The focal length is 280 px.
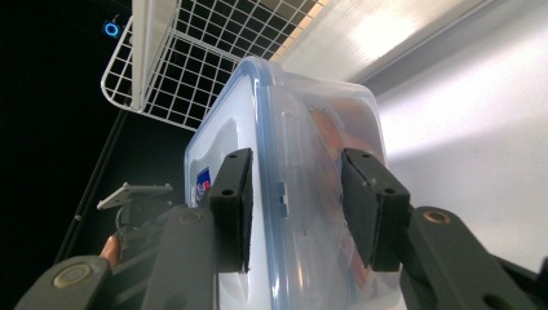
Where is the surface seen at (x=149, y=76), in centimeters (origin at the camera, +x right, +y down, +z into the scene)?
(-16.5, -10.4, 37.2)

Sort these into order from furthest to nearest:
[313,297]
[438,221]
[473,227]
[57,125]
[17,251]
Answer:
[57,125]
[17,251]
[473,227]
[313,297]
[438,221]

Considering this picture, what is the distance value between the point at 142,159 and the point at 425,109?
51.69 inches

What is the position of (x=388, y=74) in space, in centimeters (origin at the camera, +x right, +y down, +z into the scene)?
(9.3, -6.5, 22.6)

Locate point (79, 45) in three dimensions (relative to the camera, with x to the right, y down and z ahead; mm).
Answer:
(-938, -527, 1347)

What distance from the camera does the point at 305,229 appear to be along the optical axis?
9.3 cm

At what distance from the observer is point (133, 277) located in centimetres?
6.2

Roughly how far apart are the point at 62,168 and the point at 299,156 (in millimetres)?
1388

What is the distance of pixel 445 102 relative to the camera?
171 millimetres

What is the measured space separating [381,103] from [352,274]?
0.519 ft

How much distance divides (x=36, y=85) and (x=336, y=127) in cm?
155.8

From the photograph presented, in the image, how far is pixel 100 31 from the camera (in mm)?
1397

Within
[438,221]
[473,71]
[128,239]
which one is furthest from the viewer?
[128,239]

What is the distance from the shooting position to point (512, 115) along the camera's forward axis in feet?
0.44

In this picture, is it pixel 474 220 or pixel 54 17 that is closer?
pixel 474 220

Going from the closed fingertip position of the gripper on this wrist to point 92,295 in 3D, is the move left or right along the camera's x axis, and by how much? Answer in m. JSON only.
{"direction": "left", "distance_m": 0.041}

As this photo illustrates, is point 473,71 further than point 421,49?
No

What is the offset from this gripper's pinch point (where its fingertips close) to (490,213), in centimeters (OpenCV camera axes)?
(9.3, 2.1, 1.8)

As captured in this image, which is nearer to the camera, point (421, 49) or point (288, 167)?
point (288, 167)

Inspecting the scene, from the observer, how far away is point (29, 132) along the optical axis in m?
1.16

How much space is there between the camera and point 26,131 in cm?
115.6

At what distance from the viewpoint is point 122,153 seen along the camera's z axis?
4.153 feet

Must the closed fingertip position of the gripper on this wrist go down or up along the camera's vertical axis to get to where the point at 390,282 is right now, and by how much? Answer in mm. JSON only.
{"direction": "down", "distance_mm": 41}

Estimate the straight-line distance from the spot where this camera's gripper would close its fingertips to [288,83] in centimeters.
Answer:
3.7

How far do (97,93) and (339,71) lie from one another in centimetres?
138.2

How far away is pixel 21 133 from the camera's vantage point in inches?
45.10

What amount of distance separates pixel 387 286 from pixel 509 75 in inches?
4.90
